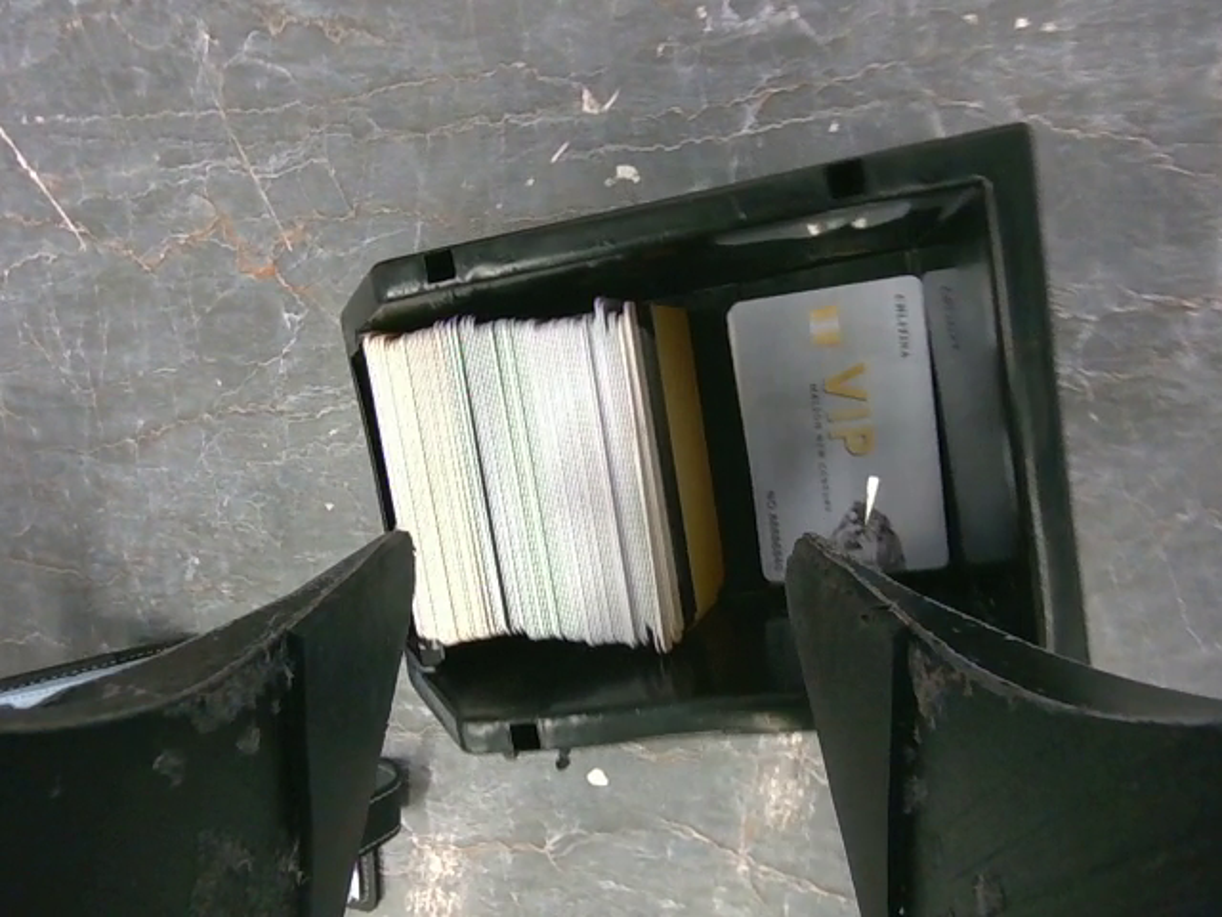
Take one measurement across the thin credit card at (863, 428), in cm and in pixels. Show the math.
Actual size ~ 5.4 cm
Endpoints: (748, 442), (935, 420)
Size in pixels = sqrt((935 - 748)**2 + (442 - 420)**2) = 188 px
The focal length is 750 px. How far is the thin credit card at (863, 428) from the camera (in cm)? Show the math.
Depth = focal length * actual size / size in pixels = 750 * 5.4 / 188 = 21.5 cm
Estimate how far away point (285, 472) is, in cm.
27.5
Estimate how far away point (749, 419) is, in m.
0.228
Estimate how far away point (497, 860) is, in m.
0.275
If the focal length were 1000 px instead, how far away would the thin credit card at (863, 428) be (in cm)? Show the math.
Depth = focal length * actual size / size in pixels = 1000 * 5.4 / 188 = 28.7 cm
